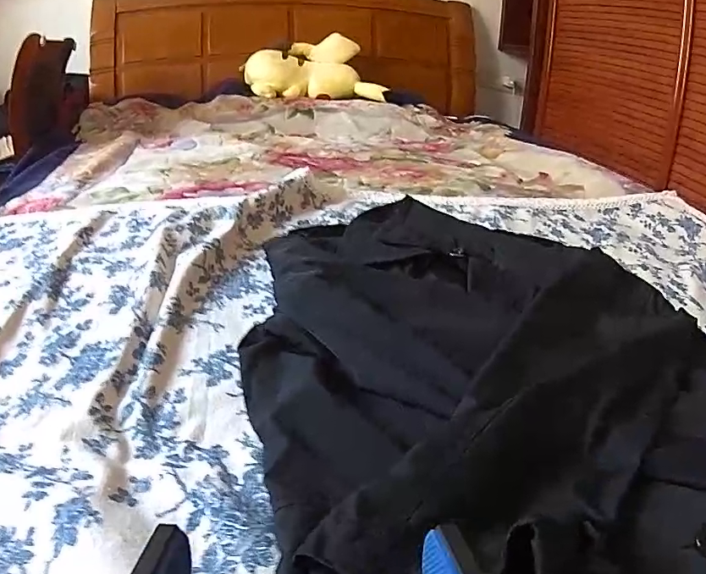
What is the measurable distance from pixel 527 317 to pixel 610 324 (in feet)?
0.35

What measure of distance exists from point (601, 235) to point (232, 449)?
69.6 cm

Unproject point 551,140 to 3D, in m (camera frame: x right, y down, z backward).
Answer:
(0.700, -0.545, -1.717)

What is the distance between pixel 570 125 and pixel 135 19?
1.55 meters

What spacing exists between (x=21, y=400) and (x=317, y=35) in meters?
1.82

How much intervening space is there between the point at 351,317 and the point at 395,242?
21.3 centimetres

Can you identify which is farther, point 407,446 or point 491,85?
point 491,85

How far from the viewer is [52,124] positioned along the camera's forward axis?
1276 mm

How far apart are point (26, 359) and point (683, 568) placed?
47.3cm

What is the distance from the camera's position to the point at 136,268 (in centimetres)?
51.9

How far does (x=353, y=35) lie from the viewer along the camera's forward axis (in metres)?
1.84

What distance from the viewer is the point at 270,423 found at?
28.5 centimetres

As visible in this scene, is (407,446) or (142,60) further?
(142,60)

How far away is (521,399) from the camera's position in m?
0.28

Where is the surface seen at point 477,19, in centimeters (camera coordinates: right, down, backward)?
(54.3, -117.8, -200.1)

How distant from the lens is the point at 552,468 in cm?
25.4

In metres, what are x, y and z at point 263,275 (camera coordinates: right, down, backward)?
(-0.091, -0.013, -0.530)

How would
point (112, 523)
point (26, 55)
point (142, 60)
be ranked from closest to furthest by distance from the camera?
1. point (112, 523)
2. point (26, 55)
3. point (142, 60)

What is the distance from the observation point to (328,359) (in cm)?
35.3

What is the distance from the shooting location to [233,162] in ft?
3.40

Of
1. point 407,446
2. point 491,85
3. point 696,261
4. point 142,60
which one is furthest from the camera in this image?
point 491,85

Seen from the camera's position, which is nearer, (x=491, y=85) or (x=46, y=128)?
(x=46, y=128)

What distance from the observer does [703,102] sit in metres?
1.02
